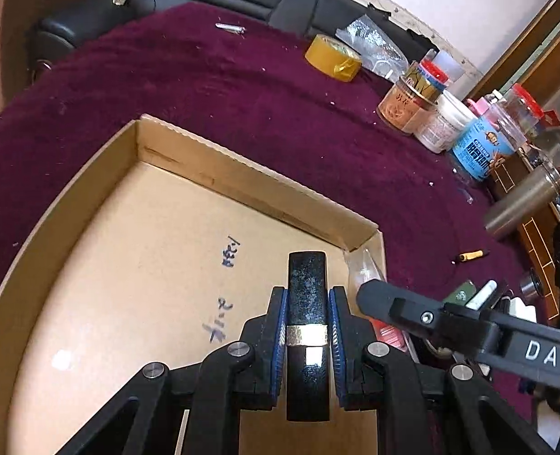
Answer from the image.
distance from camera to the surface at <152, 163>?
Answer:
188 millimeters
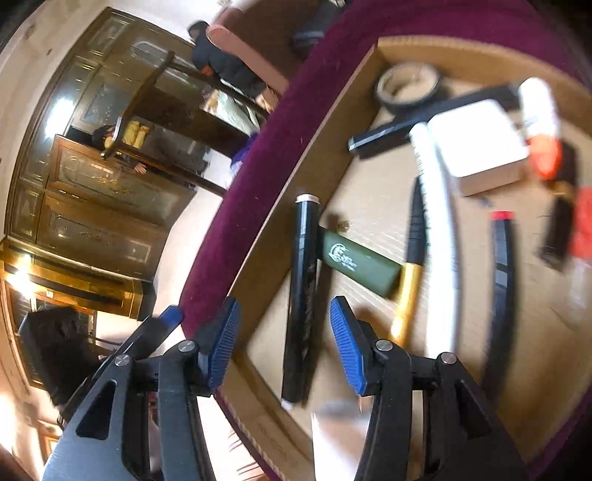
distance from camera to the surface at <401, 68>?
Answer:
105 millimeters
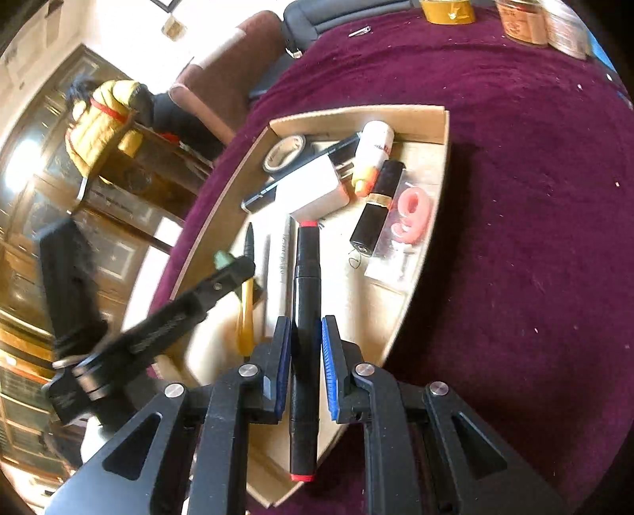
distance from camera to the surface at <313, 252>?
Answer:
131 millimeters
